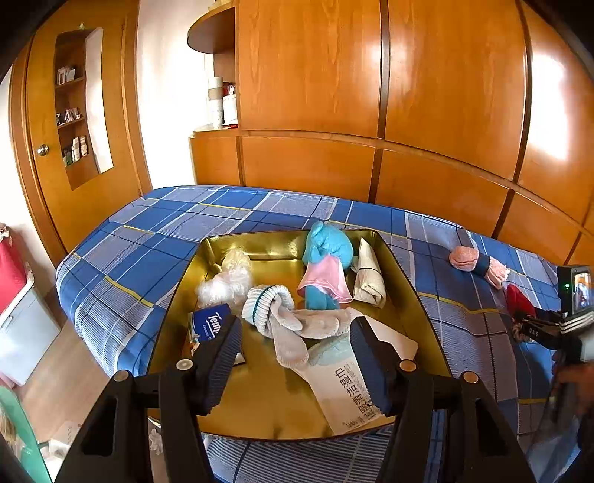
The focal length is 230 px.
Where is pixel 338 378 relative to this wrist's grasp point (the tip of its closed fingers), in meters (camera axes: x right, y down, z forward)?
(0.038, 0.070, 0.049)

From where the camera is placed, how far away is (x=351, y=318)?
0.202 meters

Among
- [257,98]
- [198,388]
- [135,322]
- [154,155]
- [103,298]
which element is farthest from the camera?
[154,155]

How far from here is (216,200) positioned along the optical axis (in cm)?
56.8

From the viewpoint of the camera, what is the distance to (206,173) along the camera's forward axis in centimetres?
72.5

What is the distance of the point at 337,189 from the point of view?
0.571 meters

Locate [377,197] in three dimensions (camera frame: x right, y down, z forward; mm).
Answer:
(209, -158, 542)

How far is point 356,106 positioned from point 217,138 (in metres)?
0.428

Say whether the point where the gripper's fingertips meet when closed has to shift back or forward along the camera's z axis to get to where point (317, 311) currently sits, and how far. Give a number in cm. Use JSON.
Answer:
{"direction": "forward", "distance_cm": 9.6}

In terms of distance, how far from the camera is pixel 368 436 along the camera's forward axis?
0.155m

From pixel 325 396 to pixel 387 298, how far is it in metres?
0.169

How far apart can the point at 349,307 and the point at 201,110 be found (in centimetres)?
134.5

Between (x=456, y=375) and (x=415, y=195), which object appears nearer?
(x=456, y=375)

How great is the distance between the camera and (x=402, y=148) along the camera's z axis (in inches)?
17.63

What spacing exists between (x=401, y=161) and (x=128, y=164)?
5.841 feet

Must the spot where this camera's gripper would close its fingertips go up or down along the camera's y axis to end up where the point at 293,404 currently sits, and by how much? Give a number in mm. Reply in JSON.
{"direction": "down", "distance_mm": 106}

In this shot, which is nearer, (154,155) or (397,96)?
(397,96)

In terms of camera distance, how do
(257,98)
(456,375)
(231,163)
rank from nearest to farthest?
(456,375) → (257,98) → (231,163)

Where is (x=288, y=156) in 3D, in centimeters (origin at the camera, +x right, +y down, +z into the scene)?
(-1.8, -27.3, 56.1)

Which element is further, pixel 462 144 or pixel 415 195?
pixel 415 195

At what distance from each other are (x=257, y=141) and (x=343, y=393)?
2.000 feet

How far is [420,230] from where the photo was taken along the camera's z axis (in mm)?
434

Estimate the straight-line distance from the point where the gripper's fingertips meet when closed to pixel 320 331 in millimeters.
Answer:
83

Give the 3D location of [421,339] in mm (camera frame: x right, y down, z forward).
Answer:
(135, 86, 208)

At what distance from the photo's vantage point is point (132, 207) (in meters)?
0.578

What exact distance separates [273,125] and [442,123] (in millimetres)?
419

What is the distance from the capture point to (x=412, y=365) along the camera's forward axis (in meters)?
0.073
